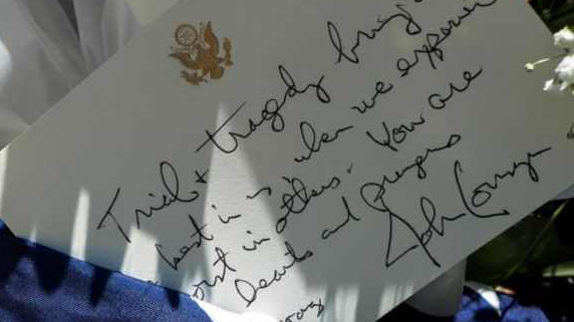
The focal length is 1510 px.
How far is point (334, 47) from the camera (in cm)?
46.7
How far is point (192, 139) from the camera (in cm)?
48.2
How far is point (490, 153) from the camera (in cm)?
46.5
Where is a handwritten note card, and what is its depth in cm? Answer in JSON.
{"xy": [308, 114], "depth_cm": 47.5}
